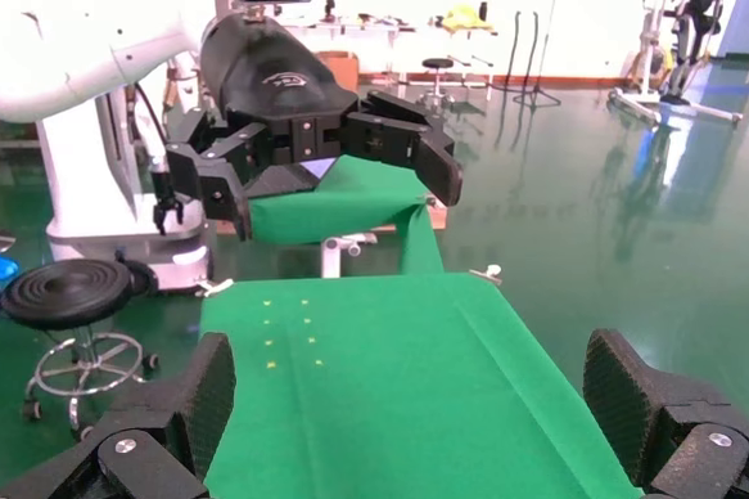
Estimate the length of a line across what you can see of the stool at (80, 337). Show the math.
True size ≈ 35.8 cm
Opposite edges: (67, 260), (91, 395)
Apparent size = √((91 - 67)² + (395 - 260)²) = 137 px
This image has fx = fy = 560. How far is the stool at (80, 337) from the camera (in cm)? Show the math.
Depth = focal length × true size / apparent size = 560 × 35.8 / 137 = 146.3 cm
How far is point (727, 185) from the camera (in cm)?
306.8
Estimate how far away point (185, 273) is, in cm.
200.4
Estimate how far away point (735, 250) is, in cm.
247.0
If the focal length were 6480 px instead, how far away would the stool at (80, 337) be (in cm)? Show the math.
Depth = focal length × true size / apparent size = 6480 × 35.8 / 137 = 1693.3 cm
